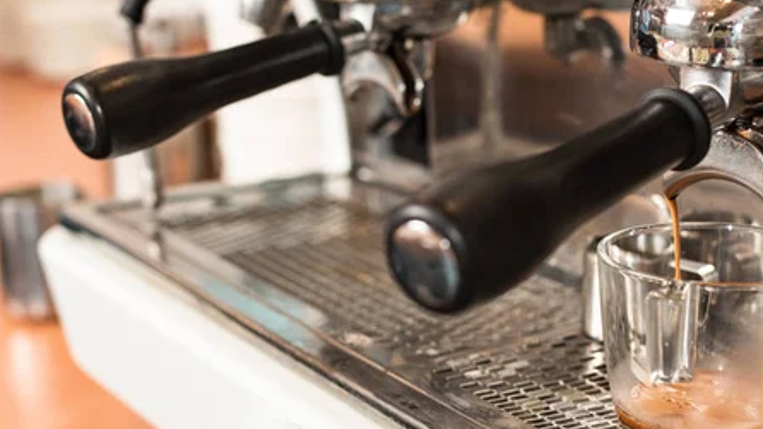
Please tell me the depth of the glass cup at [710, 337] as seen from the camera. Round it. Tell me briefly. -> Roughly 63 cm from the viewpoint.
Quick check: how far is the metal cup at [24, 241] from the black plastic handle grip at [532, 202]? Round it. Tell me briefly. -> Approximately 57 cm.
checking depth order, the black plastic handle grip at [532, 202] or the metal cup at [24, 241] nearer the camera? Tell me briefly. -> Pretty sure it's the black plastic handle grip.
